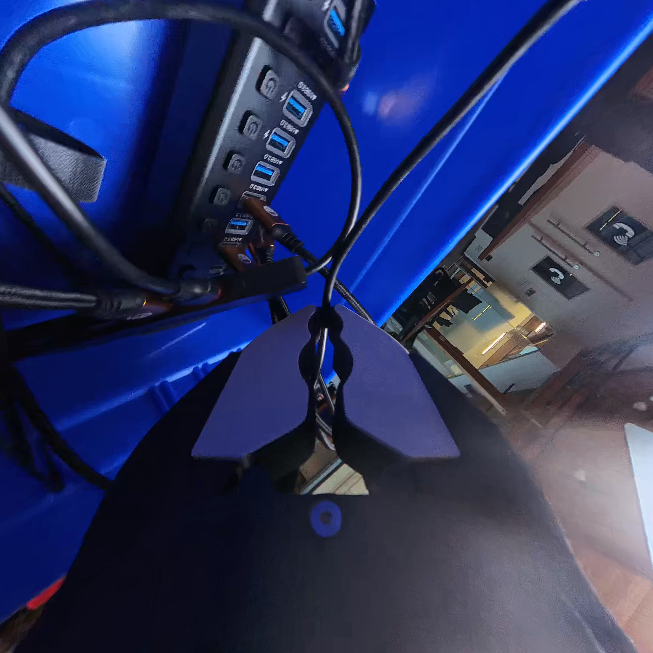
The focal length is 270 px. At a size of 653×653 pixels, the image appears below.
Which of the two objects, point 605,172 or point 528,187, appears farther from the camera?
point 605,172

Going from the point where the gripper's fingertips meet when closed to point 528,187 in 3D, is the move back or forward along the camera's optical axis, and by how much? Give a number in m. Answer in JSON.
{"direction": "forward", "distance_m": 1.176}

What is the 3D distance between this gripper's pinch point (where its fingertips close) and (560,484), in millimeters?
5015

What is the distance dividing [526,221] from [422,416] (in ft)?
6.791

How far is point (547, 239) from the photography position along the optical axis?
4279 millimetres

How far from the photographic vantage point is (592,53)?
0.254ft

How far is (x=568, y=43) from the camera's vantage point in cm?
7.9

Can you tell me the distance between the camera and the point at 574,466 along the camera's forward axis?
361.0 centimetres

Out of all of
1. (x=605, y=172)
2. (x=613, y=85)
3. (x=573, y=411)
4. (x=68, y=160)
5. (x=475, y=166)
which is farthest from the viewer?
(x=573, y=411)

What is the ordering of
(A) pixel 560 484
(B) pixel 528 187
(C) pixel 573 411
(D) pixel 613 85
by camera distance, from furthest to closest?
(C) pixel 573 411 → (A) pixel 560 484 → (B) pixel 528 187 → (D) pixel 613 85

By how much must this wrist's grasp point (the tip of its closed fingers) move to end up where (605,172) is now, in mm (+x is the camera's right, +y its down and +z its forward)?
(3303, -1813, 3098)

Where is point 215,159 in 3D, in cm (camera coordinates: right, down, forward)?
(-4.1, -6.2, 10.1)

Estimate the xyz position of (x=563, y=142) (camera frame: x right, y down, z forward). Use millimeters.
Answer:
(990, -770, 1145)

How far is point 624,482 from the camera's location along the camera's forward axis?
3012 millimetres

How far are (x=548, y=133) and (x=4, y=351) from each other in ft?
0.625

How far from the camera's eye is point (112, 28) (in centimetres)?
7.8

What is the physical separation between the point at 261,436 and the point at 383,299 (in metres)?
0.102

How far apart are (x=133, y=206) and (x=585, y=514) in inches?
182.35

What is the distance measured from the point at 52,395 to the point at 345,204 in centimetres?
15.6

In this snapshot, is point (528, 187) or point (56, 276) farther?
point (528, 187)

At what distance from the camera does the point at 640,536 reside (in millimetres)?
2492

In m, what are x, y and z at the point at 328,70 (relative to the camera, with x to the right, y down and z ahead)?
(0.001, -0.089, 0.095)

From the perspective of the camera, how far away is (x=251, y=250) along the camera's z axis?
0.160 metres

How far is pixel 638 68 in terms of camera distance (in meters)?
0.927

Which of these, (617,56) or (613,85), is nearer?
(617,56)

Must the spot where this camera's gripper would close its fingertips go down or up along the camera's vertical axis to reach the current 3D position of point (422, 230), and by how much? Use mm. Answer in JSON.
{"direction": "up", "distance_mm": 35}

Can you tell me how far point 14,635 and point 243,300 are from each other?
0.422 m
